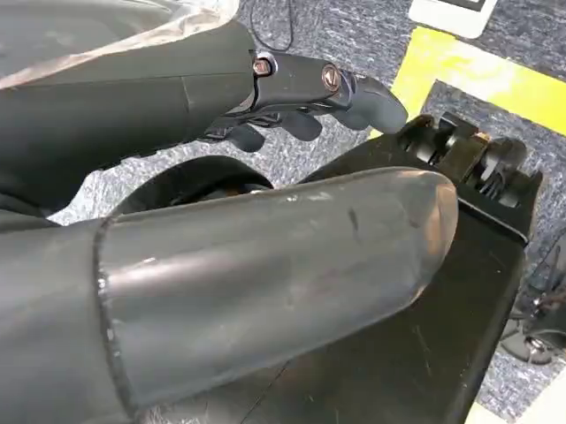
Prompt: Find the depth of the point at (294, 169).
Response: ~73.3 centimeters

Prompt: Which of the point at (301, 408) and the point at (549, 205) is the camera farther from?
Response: the point at (549, 205)

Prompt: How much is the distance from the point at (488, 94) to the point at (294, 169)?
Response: ~35.5 centimeters

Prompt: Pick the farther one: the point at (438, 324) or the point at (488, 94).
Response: the point at (488, 94)

